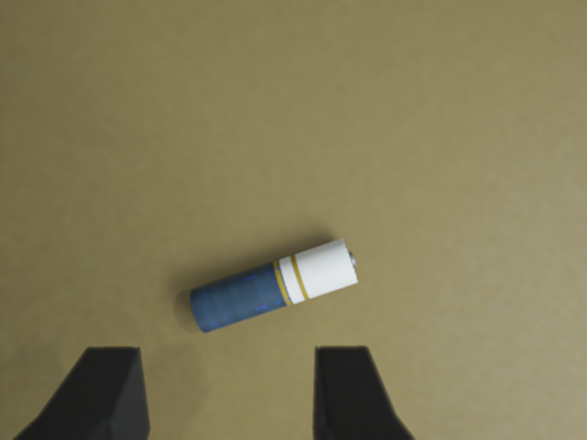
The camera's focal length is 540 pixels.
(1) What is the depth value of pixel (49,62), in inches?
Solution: 7
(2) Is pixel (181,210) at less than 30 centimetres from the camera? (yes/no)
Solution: Yes
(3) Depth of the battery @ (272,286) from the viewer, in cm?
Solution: 16
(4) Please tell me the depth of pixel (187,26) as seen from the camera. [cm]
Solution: 18
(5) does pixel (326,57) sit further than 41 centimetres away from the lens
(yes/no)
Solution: No
